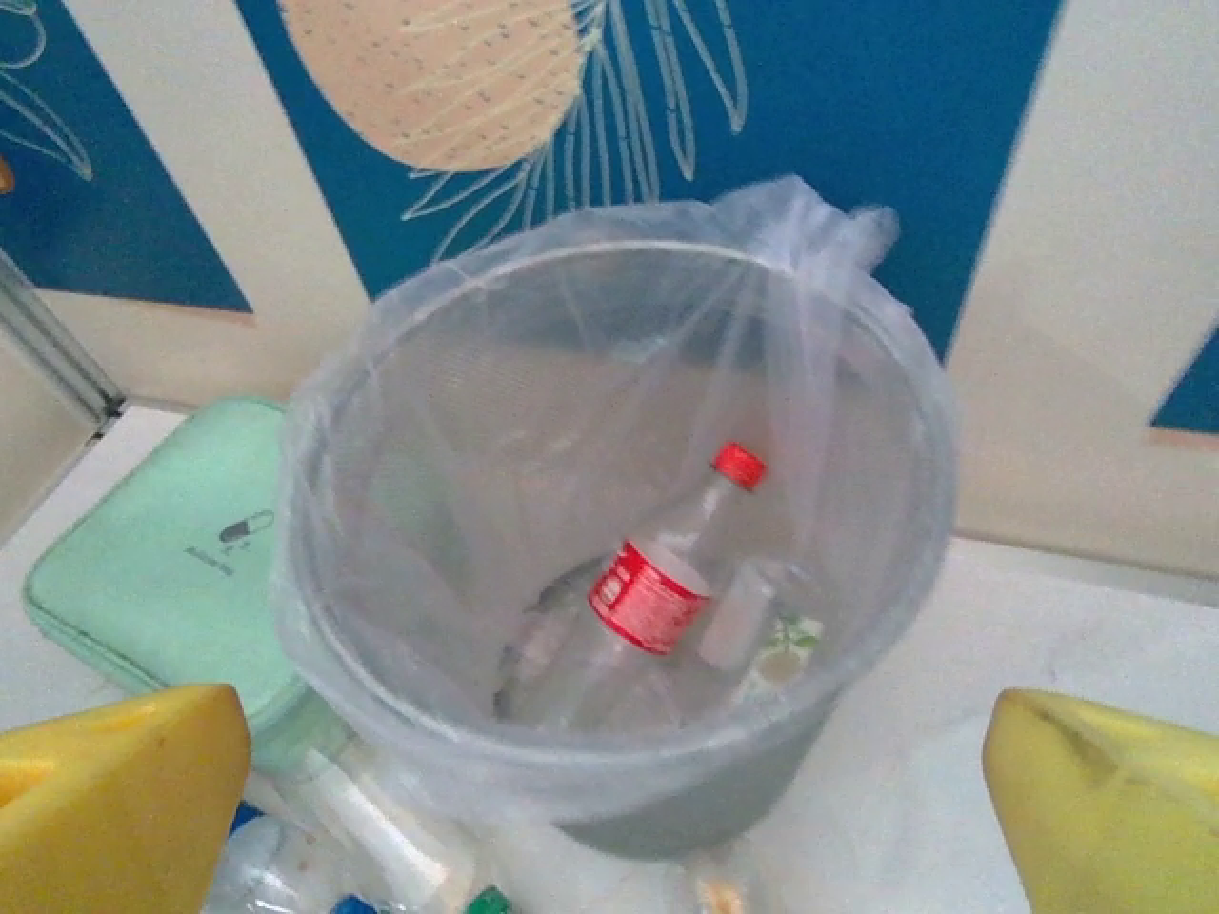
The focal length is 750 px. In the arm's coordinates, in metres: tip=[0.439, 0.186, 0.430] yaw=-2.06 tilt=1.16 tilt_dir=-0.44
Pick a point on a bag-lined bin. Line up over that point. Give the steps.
Bag-lined bin: at (439, 496)
Going straight down, the gripper lands: below the picture
Gap right in the picture ≈ -0.114 m
Gap up in the picture ≈ 0.202 m
Picture right, in the arm's axes = (cos(yaw), sin(yaw)) = (cos(-2.06), sin(-2.06)) = (-0.470, -0.883)
Picture up, in the arm's axes = (-sin(yaw), cos(yaw)) = (0.883, -0.470)
Move = gap right × picture right + gap up × picture up = -0.114 × (-0.470, -0.883) + 0.202 × (0.883, -0.470) = (0.232, 0.006) m
New position = tip + move = (0.439, 0.186) + (0.232, 0.006) = (0.671, 0.192) m
Length of the move = √(0.232² + 0.006²) = 0.232 m
Lined up already (within 0.02 m)? 0.232 ≥ 0.02, so no
